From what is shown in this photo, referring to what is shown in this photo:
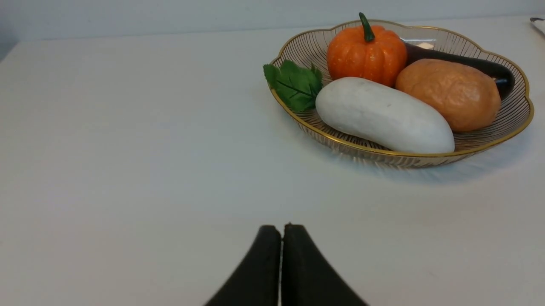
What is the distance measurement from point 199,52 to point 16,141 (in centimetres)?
23.1

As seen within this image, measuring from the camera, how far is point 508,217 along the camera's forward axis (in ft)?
0.942

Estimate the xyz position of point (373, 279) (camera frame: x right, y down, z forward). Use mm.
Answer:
(64, 79, 250)

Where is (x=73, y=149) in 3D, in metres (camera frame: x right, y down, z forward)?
(-0.182, -0.008, 0.351)

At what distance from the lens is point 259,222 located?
0.939ft

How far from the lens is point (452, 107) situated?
0.318m

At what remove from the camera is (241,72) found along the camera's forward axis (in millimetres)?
456

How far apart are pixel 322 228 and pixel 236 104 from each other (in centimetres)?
18.0

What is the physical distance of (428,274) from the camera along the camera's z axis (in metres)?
0.252

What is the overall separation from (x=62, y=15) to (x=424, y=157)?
19.00 inches

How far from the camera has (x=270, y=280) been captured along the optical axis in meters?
0.083

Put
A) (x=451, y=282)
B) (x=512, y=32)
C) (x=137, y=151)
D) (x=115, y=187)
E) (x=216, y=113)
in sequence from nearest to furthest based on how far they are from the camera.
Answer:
(x=451, y=282)
(x=115, y=187)
(x=137, y=151)
(x=216, y=113)
(x=512, y=32)

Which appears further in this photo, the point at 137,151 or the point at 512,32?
the point at 512,32

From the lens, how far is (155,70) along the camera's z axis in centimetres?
46.0

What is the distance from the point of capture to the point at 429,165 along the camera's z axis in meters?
0.328

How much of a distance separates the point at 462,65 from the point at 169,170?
0.886 feet

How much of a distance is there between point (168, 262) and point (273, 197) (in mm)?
92

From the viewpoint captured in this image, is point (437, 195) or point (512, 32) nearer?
point (437, 195)

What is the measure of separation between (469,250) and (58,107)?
1.316 ft

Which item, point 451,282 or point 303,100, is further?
point 303,100

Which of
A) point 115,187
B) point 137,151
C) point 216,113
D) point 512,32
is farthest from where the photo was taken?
point 512,32

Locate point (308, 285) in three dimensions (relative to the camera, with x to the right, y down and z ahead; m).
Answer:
(0.007, 0.027, 0.080)

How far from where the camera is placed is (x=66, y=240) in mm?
276
